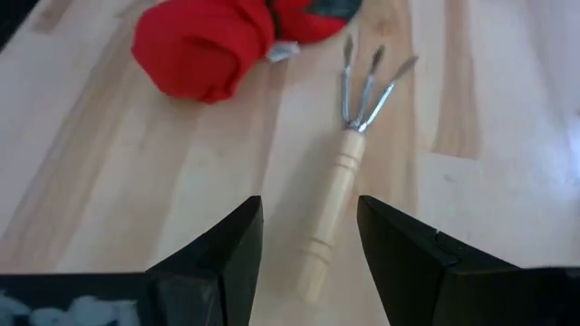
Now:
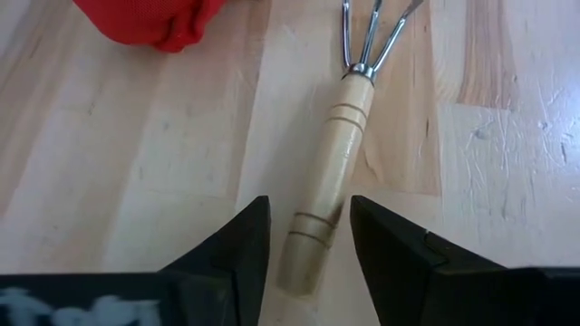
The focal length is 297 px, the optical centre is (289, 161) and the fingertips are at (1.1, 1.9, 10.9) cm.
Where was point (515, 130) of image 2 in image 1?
[476, 176]
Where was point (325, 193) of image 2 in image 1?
[325, 220]
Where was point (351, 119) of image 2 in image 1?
[347, 165]
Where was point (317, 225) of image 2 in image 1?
[318, 245]
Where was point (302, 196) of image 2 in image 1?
[307, 223]
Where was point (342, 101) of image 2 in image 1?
[340, 151]
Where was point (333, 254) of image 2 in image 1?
[330, 268]
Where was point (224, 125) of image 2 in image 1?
[247, 164]
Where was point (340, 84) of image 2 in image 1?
[339, 136]
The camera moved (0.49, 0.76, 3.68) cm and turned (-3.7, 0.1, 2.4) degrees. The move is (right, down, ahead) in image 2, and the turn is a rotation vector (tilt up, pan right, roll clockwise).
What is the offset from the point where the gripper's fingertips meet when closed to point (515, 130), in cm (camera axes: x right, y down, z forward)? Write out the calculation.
In image 1: (476, 176)
Lens distortion: small
Corrected for the turn = (476, 176) rotated by (3.7, -0.1, -2.4) degrees = (475, 149)
Disparity in x = 475 − 515 = -40 px
Pixels from centre = 475 − 289 = 186 px
Depth = (focal length × move right − pixels from centre × move ahead) / disparity = (297 × 0.49 − 186 × 3.68) / (-40) = (145.53 − 684.48) / (-40) = -538.95 / (-40) = 13.5 cm
Right of the camera = (x − centre x) × depth / focal length = (515 − 289) × 13.5 / 297 = 10.3 cm
Down from the camera = (y − centre y) × depth / focal length = (130 − 161) × 13.5 / 297 = -1.4 cm
From the fingertips = (right, down, depth) − fingertips = (10.3, -1.4, 13.5) − (1.1, 1.9, 10.9) = (9.2, -3.3, 2.6) cm
Between the fingers? no
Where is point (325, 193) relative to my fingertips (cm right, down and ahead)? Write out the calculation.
In image 1: (325, 220)
Lens distortion: small
Corrected for the turn = (325, 220) rotated by (3.7, -0.1, -2.4) degrees = (326, 199)
Disparity in y = 199 − 193 = 6 px, too small to triangulate
Depth ≈ 11.0 cm
Right of the camera = (x − centre x) × depth / focal length = (325 − 289) × 11.0 / 297 = 1.3 cm
Down from the camera = (y − centre y) × depth / focal length = (193 − 161) × 11.0 / 297 = 1.2 cm
From the fingertips = (right, down, depth) − fingertips = (1.3, 1.2, 11.0) − (1.1, 1.9, 10.9) = (0.2, -0.7, 0.1) cm
Between the fingers? yes
